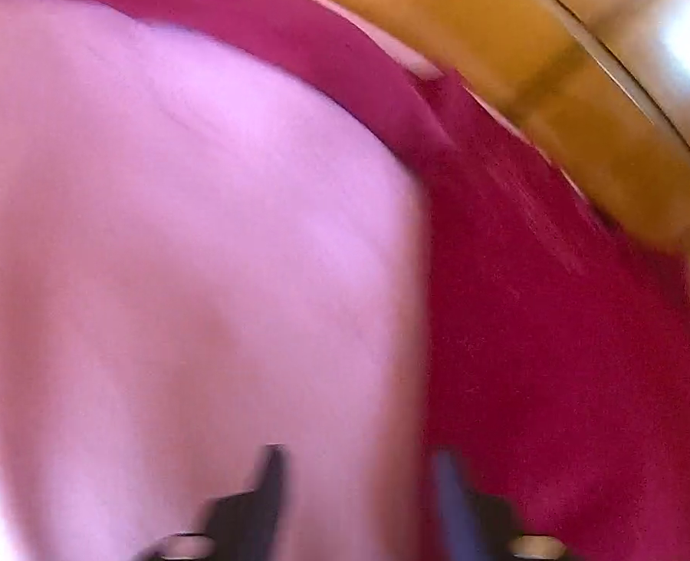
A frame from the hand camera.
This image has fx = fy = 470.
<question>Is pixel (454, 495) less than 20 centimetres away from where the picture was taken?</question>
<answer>Yes.</answer>
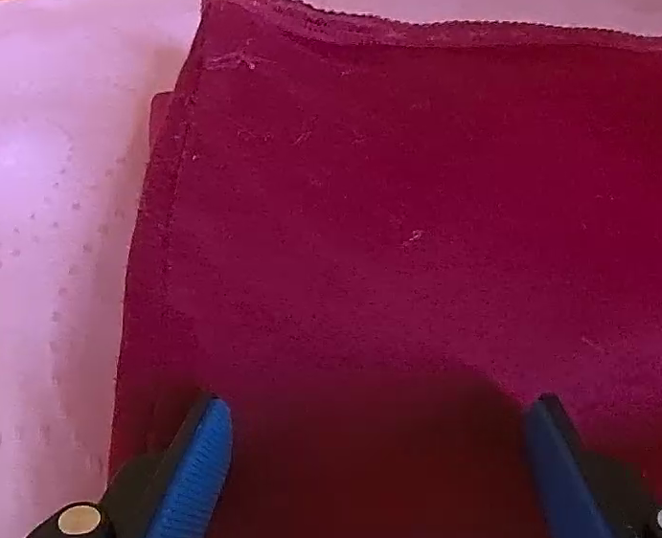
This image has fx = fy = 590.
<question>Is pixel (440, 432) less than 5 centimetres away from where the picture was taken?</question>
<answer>No.</answer>
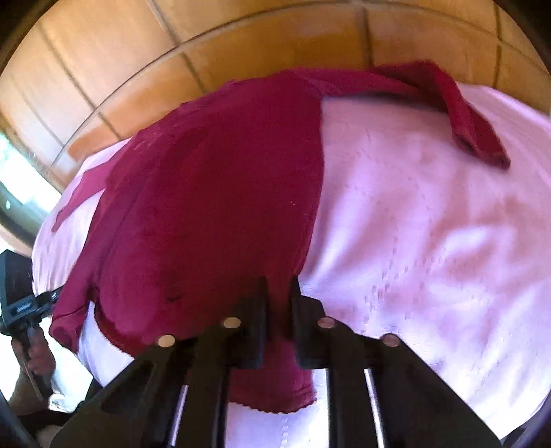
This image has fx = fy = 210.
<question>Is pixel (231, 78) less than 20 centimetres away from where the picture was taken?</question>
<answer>No.</answer>
